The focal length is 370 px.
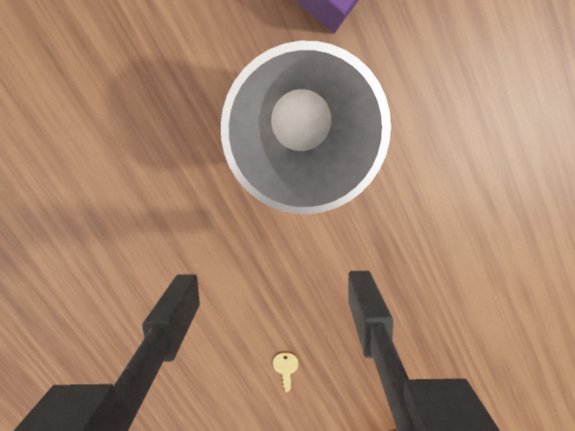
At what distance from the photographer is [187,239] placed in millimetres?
283

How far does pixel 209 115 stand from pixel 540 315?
298 millimetres

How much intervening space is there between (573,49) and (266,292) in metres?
0.27

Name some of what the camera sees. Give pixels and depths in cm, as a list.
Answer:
- cup (305,127): 25.3 cm
- key (286,366): 31.1 cm

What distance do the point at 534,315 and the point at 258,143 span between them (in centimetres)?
26.2

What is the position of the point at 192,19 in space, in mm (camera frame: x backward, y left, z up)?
(-239, 61, 127)

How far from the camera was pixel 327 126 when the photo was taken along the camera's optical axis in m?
0.25

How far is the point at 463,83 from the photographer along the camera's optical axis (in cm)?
24.7

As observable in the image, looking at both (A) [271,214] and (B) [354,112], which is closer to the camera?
(B) [354,112]

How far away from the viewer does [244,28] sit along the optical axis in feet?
0.79

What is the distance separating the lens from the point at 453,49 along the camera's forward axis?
24.1cm

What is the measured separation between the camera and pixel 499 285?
0.29 m

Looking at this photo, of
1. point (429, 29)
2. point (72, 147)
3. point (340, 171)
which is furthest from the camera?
point (72, 147)

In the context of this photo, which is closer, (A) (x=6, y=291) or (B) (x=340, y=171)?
(B) (x=340, y=171)

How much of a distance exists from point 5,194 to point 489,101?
35.2cm

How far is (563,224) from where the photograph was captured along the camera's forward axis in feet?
0.90

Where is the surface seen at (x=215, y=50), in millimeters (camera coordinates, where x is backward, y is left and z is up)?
(-244, 48, 109)

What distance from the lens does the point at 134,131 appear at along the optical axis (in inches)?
10.26
